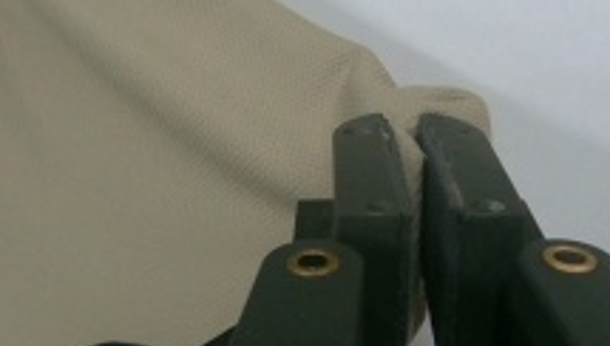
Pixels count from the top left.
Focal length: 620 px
Tell me the depth offset from the surface at (398, 250) to the surface at (92, 52). Answer in m. A rough figure will do. Number only.
0.08
Is the surface at (137, 100) nearer the camera than the surface at (512, 26) is? Reply YES or NO.
YES
What distance is the surface at (395, 69) from the camera at (m)? A rough figure will do. Number only.
0.19
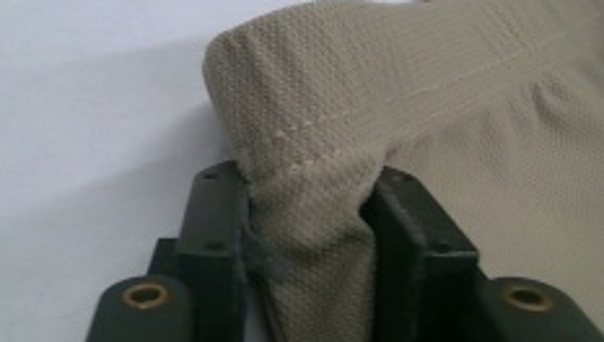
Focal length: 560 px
Tell me the depth offset from the surface at (221, 307) to the surface at (553, 125). Answer in m. A rough figure will do. Number only.
0.08
Is the surface at (211, 275) nearer the camera than the surface at (9, 128) is? Reply YES or NO.
YES
What distance is the surface at (361, 123) from the camera at (m)? A rough figure will do. Number only.
0.10
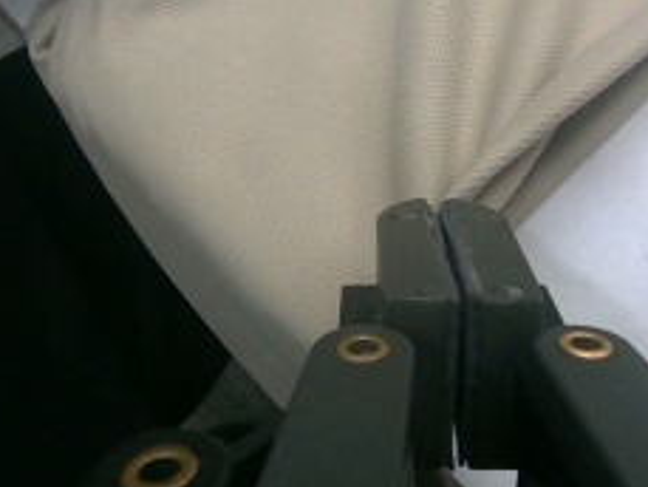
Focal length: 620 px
Tell me the depth offset from the surface at (499, 451) to the surface at (60, 171). Answer in m. A rough figure will do. Number only.
0.23
Is the surface at (233, 465) nearer the camera than the surface at (46, 394) is? Reply YES or NO.
YES
What distance is the surface at (536, 179) from the camera at (m)? A rough figure will do. Number only.
0.12
